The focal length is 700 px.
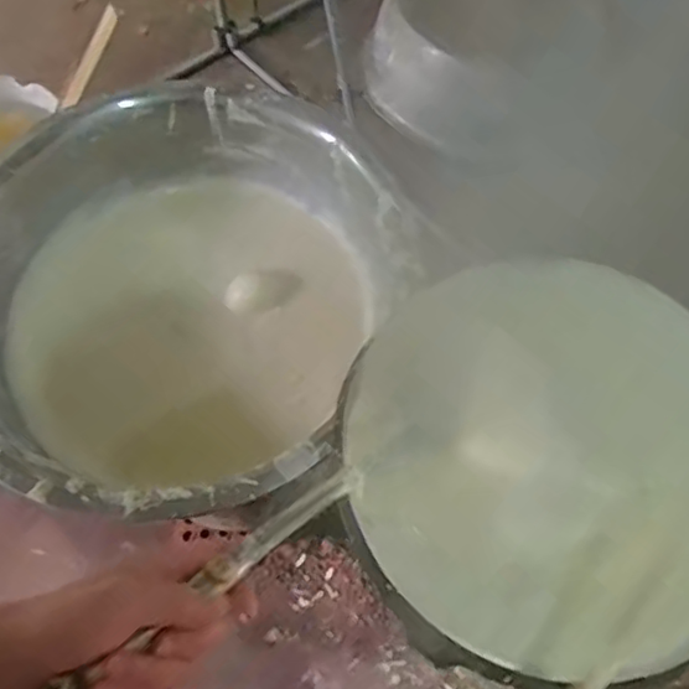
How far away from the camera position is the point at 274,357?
91.7cm

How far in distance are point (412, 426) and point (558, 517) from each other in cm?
15.1

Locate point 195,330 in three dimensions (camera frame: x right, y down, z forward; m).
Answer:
(-0.192, -0.019, 0.920)

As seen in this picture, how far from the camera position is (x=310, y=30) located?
2.308 meters

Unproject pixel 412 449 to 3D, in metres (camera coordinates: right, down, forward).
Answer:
(0.062, 0.096, 0.649)

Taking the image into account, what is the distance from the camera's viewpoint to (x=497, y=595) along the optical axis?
1.969 feet

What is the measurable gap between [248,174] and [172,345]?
31.1cm

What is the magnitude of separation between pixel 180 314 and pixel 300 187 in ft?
1.022

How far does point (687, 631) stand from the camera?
57.3cm

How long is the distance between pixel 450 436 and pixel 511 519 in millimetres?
90

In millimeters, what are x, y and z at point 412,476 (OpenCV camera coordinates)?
(61, 119, 639)

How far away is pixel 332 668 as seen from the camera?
1.304m

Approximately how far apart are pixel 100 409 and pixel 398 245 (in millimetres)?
415

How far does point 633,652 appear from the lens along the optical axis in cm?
57.2

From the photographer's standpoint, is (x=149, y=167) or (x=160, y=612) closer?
(x=160, y=612)

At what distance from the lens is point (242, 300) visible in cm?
96.8

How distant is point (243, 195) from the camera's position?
108.3cm

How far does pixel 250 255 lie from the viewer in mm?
1117

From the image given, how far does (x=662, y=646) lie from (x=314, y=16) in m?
2.217

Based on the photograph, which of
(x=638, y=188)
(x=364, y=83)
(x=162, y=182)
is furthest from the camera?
(x=638, y=188)

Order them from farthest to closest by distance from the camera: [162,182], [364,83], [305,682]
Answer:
[364,83], [305,682], [162,182]

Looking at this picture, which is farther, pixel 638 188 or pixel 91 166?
pixel 638 188

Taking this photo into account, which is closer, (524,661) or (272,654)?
(524,661)
